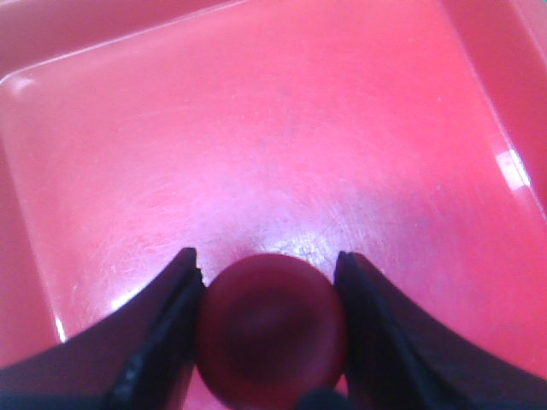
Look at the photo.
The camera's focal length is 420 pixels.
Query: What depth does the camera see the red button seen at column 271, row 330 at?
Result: The red button seen at column 271, row 330 sits about 10.1 cm away.
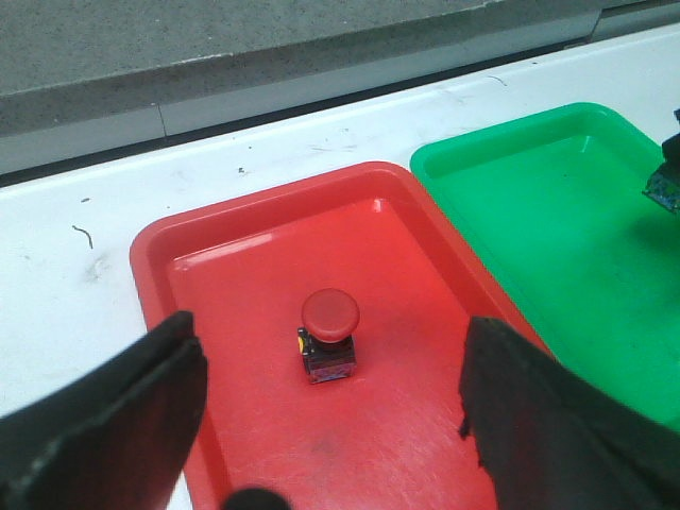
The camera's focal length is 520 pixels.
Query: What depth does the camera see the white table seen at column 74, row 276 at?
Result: The white table seen at column 74, row 276 sits about 43.8 cm away.
